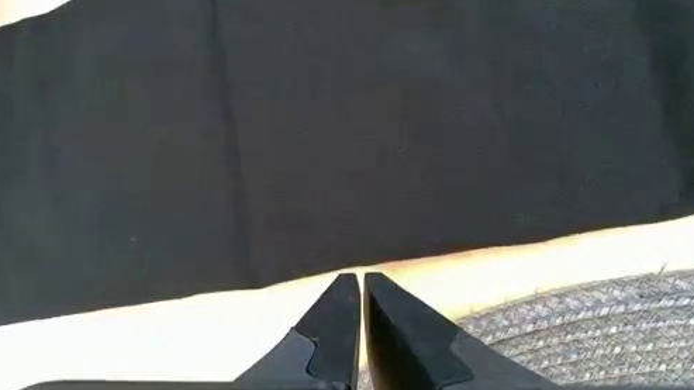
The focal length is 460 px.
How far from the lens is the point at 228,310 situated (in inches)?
5.76

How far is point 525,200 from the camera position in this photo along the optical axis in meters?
0.130

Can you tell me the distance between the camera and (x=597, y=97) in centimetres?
12.9

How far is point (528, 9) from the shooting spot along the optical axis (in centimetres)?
13.5

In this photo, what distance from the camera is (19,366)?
6.42 inches

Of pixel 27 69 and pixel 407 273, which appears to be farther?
pixel 27 69

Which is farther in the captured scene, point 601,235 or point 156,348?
point 156,348

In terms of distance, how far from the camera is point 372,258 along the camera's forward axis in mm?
138

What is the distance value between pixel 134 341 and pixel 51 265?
0.044 m

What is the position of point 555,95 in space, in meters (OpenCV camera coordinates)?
(0.057, -0.027, 0.131)

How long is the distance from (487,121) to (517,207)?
0.026 meters

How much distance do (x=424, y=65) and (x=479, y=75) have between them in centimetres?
1.6

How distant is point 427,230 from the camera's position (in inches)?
5.32

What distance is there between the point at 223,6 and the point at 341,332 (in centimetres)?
12.7

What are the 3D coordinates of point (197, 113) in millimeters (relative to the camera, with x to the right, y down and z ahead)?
(-52, -28, 155)

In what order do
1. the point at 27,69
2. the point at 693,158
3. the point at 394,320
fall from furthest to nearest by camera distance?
the point at 27,69
the point at 693,158
the point at 394,320

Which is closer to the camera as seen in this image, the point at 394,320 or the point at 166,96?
the point at 394,320

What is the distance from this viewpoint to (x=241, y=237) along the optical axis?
14.7 cm

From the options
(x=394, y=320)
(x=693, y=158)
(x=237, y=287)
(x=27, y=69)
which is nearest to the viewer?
(x=394, y=320)

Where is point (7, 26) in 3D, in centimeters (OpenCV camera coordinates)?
(-13.8, -6.9, 17.9)

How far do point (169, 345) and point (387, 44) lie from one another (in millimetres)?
122

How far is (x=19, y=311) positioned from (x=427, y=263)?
15.5 cm

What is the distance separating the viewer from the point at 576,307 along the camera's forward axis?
0.124 meters
